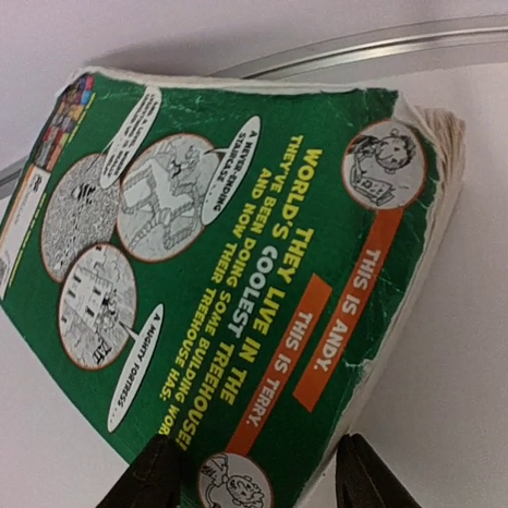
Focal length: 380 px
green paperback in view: yep
